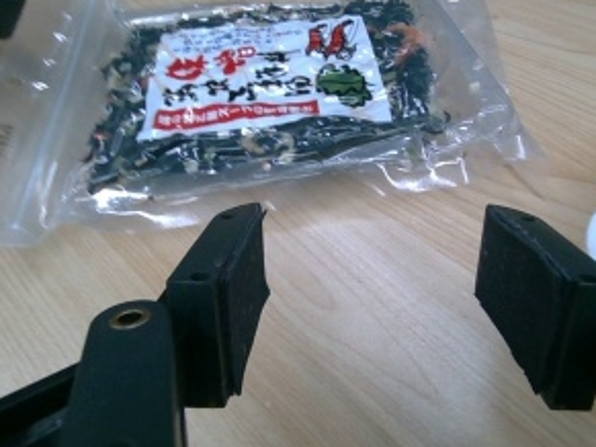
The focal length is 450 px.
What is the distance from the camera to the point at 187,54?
0.811 feet

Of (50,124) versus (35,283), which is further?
(50,124)

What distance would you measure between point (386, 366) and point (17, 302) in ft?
0.465

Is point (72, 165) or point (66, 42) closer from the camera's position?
point (72, 165)

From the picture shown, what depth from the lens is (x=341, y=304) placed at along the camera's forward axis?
16.8 centimetres

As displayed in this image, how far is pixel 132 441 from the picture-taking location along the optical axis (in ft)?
0.162

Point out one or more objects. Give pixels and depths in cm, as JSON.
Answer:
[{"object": "bag", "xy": [257, 99], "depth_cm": 21.6}]

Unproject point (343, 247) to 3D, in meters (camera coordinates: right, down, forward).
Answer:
(0.019, 0.010, 0.183)

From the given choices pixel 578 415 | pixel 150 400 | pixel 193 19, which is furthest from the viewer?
pixel 193 19

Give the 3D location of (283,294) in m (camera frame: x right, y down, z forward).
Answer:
(-0.005, 0.027, 0.172)

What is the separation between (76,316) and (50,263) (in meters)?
0.030

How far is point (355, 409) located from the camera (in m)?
0.145

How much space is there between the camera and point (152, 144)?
0.203m

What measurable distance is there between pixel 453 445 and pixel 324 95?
158 millimetres

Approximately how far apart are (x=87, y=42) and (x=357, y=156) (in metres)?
0.205

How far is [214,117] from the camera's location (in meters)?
0.209

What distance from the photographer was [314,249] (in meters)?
0.184

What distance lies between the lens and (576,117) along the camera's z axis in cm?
21.9
